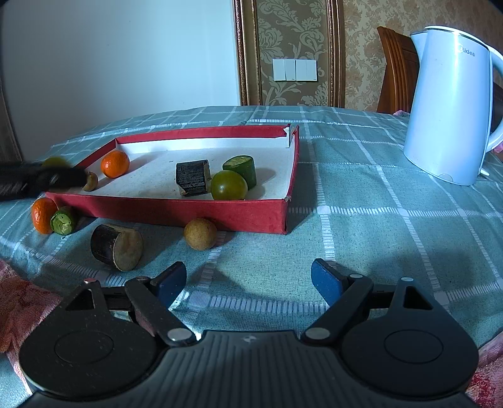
- A caption banner slides in from one edge of the photo. From which edge, bottom or top, must it come to cover the small tan fruit at (200, 233) before the white electric kettle at (437, 109)?
A: top B: bottom
- B
- Which way would a fan aimed from the white electric kettle at (437, 109) at the small tan fruit at (200, 233) push the air, left or right as seen by the camera?
A: left B: right
- A
- Suppose a robot must pull the white electric kettle at (437, 109), not push it, so it ends up further off-centre in the image. Which side of the white electric kettle at (437, 109) should the gripper hold, left or right?
A: right B: left
- A
